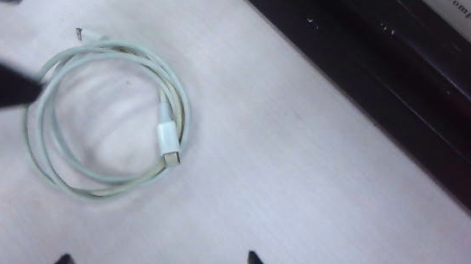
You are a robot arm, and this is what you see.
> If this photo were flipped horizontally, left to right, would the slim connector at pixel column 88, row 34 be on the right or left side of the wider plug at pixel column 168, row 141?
right
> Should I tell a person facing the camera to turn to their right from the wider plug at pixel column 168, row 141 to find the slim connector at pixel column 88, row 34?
yes
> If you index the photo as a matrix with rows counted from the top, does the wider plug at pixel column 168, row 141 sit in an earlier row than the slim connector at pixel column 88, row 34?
no
